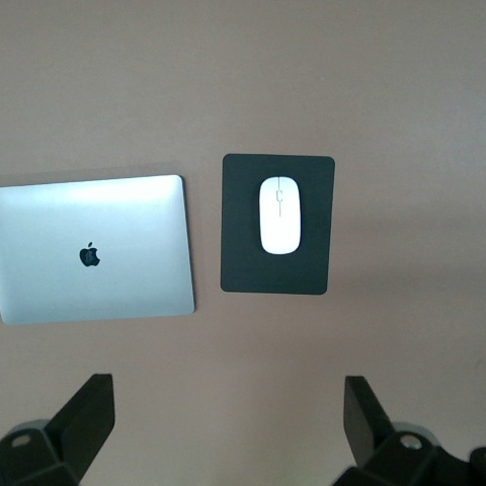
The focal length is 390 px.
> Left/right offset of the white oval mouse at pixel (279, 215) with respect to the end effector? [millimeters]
48 right
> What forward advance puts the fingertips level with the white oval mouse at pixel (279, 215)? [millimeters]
407
